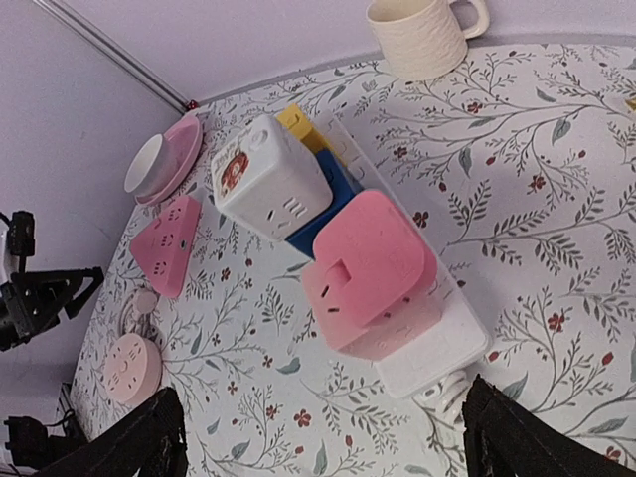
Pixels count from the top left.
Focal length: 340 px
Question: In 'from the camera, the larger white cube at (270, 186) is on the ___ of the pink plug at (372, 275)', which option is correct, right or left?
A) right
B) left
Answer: B

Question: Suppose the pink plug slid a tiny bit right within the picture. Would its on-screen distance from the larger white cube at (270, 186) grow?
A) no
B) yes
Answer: B

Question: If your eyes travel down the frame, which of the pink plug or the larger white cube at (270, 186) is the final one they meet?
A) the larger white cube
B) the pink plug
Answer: B

